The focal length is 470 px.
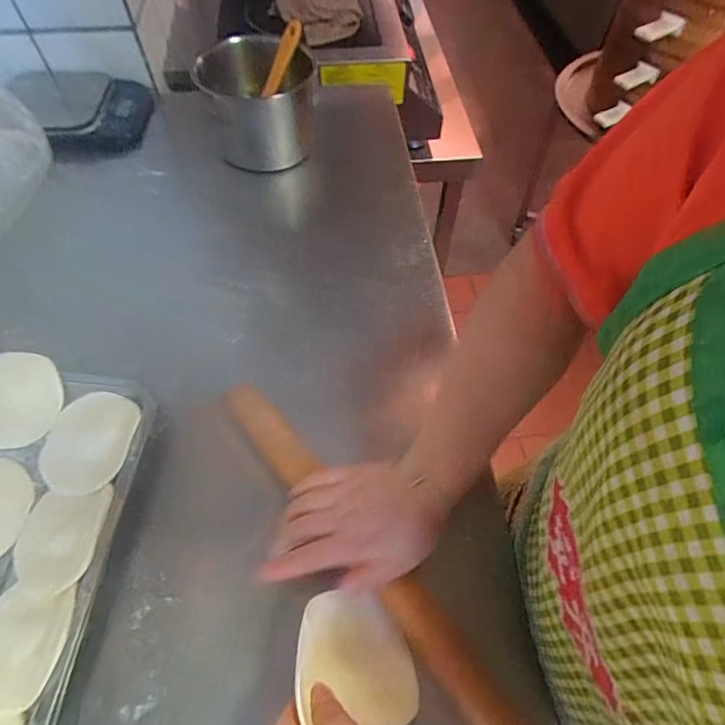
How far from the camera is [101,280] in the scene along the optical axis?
550 mm

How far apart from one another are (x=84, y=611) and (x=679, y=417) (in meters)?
0.412

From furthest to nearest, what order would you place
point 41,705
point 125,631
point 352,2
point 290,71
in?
point 352,2
point 290,71
point 125,631
point 41,705

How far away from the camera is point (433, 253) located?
0.586 meters

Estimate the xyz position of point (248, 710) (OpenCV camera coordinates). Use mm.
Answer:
(-85, 258, 347)

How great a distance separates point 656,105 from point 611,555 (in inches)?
8.66

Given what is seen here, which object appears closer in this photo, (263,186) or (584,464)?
(584,464)

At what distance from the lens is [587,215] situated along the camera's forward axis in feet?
0.913

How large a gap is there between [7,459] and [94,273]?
0.230 m

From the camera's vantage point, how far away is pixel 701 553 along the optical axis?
0.150 meters

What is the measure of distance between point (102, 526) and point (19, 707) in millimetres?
124

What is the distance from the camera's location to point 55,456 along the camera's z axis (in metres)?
0.427

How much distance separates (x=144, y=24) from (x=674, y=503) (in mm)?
968

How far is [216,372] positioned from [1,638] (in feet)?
0.862

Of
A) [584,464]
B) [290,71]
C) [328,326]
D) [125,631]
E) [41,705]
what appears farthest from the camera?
[290,71]

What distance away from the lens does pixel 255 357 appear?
0.493 meters

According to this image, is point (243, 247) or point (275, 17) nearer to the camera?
point (243, 247)

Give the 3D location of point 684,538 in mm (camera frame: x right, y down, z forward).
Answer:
(107, 58, 155)

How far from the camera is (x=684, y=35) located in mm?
960

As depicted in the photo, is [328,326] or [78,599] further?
[328,326]

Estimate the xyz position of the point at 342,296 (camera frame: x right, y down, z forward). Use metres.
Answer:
(-0.024, -0.077, 0.550)

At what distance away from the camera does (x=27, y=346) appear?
0.488 metres

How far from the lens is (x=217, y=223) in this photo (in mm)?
606
